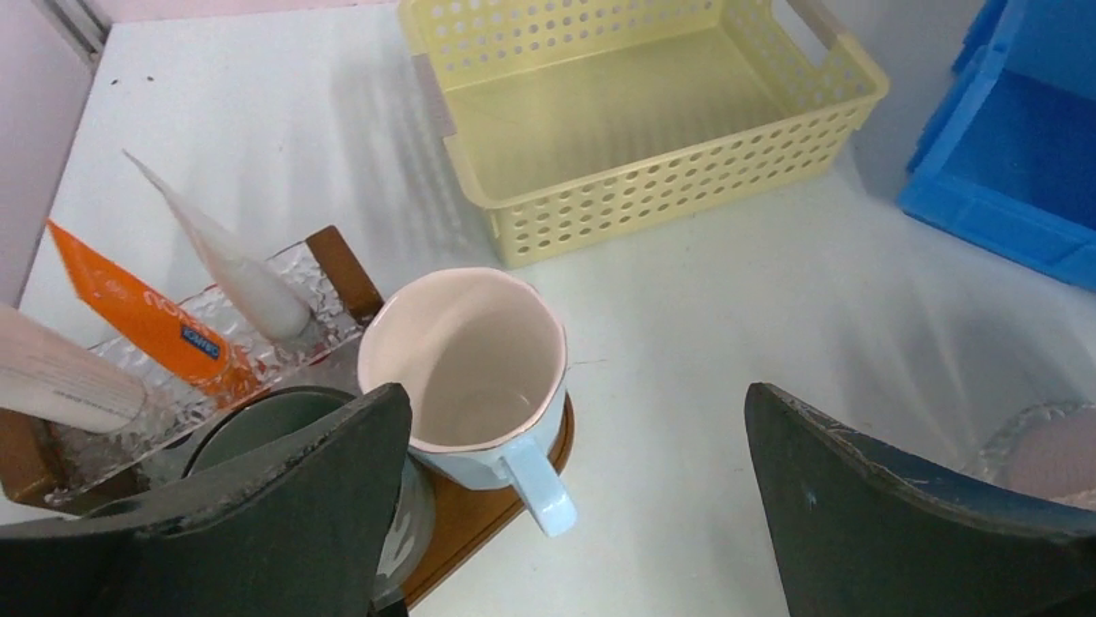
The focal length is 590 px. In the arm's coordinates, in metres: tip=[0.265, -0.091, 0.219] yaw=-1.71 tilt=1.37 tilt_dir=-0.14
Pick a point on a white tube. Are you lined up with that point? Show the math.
White tube: pixel (61, 384)
Going straight down, the gripper lands at: (574, 539)
Gap right in the picture ≈ -0.226 m
Gap up in the picture ≈ 0.047 m
Picture right, in the arm's axes = (cos(yaw), sin(yaw)) = (cos(-1.71), sin(-1.71)) = (-0.139, -0.990)
Picture up, in the arm's axes = (-sin(yaw), cos(yaw)) = (0.990, -0.139)
Move = gap right * picture right + gap up * picture up = -0.226 * (-0.139, -0.990) + 0.047 * (0.990, -0.139) = (0.078, 0.217) m
Target = tip + move = (0.265, -0.091) + (0.078, 0.217) = (0.343, 0.126) m
Length of the move = sqrt(0.078^2 + 0.217^2) = 0.231 m
Lined up (within 0.02 m)? 0.231 >= 0.02, so no
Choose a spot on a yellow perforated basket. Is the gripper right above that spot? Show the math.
Yellow perforated basket: pixel (631, 109)
Going straight down, the gripper lands at: (574, 539)
Gap right in the picture ≈ 0.047 m
Gap up in the picture ≈ 0.342 m
Picture right, in the arm's axes = (cos(yaw), sin(yaw)) = (cos(-1.71), sin(-1.71)) = (-0.139, -0.990)
Picture up, in the arm's axes = (-sin(yaw), cos(yaw)) = (0.990, -0.139)
Move = gap right * picture right + gap up * picture up = 0.047 * (-0.139, -0.990) + 0.342 * (0.990, -0.139) = (0.332, -0.094) m
Target = tip + move = (0.265, -0.091) + (0.332, -0.094) = (0.597, -0.185) m
Length of the move = sqrt(0.332^2 + (-0.094)^2) = 0.345 m
Lined up (within 0.02 m)? 0.345 >= 0.02, so no
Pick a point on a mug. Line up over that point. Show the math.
Mug: pixel (463, 339)
Going straight down, the gripper lands at: (574, 539)
Gap right in the picture ≈ -0.053 m
Gap up in the picture ≈ 0.074 m
Picture right, in the arm's axes = (cos(yaw), sin(yaw)) = (cos(-1.71), sin(-1.71)) = (-0.139, -0.990)
Picture up, in the arm's axes = (-sin(yaw), cos(yaw)) = (0.990, -0.139)
Move = gap right * picture right + gap up * picture up = -0.053 * (-0.139, -0.990) + 0.074 * (0.990, -0.139) = (0.081, 0.042) m
Target = tip + move = (0.265, -0.091) + (0.081, 0.042) = (0.346, -0.049) m
Length of the move = sqrt(0.081^2 + 0.042^2) = 0.091 m
Lined up already (within 0.02 m)? 0.091 >= 0.02, so no
